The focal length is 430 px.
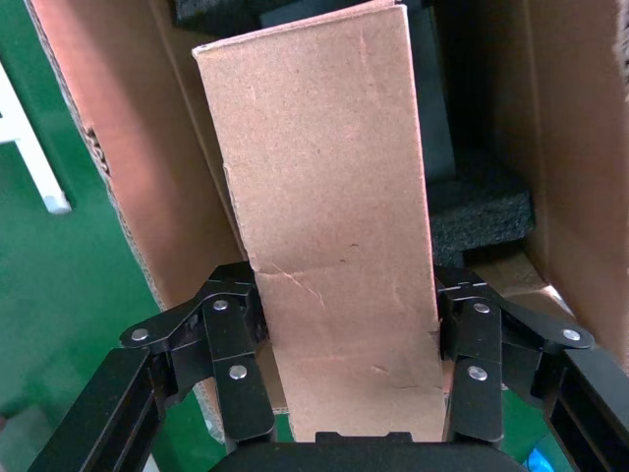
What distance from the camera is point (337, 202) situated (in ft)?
0.399

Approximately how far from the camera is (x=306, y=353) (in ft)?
0.458

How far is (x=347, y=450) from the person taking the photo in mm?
73

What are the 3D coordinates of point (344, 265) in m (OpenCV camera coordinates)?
(0.009, 0.009, 0.128)

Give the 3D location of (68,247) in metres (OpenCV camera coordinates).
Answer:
(-0.679, 0.031, 1.160)

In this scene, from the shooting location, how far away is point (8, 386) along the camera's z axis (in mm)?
1456

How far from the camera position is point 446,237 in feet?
1.316

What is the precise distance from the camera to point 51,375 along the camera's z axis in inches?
55.01

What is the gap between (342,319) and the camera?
134 mm

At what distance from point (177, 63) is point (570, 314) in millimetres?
384

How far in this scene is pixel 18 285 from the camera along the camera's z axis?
4.085 ft

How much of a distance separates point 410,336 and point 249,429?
6.7 centimetres

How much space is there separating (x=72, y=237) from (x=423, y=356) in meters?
1.223

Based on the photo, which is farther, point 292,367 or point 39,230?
point 39,230

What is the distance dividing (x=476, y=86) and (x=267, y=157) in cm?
45.6

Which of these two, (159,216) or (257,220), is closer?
(257,220)

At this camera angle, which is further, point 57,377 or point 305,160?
point 57,377

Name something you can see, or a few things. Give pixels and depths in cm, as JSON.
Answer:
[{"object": "small box", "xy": [329, 177], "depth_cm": 11.9}]
